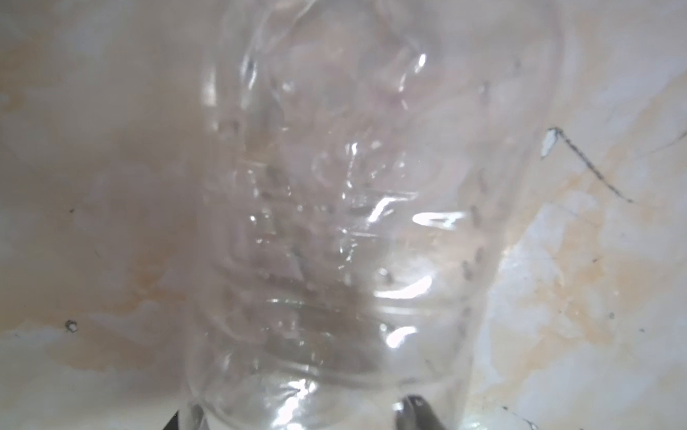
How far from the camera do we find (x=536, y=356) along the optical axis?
0.399 feet

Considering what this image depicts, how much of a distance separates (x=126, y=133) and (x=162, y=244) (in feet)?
0.09

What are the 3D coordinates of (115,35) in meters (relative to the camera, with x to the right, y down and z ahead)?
(-0.054, -0.040, 0.077)

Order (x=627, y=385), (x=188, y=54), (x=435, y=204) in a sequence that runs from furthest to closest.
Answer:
(x=627, y=385) → (x=435, y=204) → (x=188, y=54)

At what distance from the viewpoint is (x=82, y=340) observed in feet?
0.30

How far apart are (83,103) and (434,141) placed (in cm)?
9.0

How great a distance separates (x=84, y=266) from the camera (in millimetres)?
87

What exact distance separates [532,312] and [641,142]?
54 mm

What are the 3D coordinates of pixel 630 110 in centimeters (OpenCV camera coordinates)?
(7.7, -2.6, 10.7)

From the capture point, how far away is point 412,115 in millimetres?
94

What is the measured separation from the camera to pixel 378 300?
0.10m

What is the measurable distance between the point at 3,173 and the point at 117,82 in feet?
0.12

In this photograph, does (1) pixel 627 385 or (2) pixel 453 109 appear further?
(1) pixel 627 385

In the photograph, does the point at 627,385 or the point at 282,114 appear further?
the point at 627,385

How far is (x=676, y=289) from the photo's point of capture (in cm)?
12.5

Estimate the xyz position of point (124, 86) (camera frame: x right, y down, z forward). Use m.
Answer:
(-0.054, -0.030, 0.079)

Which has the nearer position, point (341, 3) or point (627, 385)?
point (341, 3)

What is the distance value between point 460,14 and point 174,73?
0.07m

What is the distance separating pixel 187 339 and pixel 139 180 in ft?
0.15

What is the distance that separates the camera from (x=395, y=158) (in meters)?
0.10

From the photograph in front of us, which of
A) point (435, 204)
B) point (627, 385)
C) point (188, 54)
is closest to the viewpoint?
point (188, 54)

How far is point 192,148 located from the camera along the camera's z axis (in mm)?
86

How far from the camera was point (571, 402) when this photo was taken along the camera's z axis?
129 millimetres
